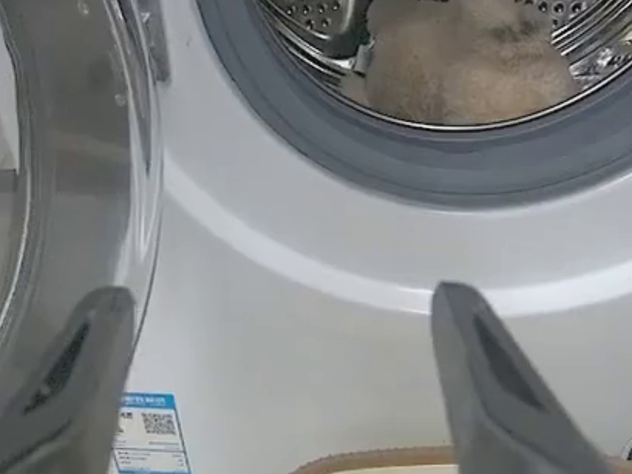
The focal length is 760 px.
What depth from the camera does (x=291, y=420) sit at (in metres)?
0.618

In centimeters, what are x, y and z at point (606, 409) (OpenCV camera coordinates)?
(22.4, 13.4, 58.1)

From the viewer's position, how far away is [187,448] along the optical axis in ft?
2.134

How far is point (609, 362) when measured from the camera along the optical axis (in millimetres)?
553

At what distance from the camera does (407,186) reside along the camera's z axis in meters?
0.508

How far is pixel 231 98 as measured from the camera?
1.575ft

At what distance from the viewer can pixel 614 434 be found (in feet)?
1.957

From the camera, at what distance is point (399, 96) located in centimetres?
70.1

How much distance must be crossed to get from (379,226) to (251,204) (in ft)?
0.296

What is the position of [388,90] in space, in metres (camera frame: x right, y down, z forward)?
(0.068, -0.137, 0.716)

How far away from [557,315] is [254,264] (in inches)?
8.49

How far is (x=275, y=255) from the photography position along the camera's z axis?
21.03 inches

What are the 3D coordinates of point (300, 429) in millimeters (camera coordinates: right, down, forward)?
(-13, 162, 623)

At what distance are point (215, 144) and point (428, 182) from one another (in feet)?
0.473

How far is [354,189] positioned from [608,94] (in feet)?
0.585

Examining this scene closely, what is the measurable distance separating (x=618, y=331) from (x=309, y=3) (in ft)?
1.516

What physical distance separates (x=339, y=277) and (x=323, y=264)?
14 mm

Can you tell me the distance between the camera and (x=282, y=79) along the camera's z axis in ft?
1.536
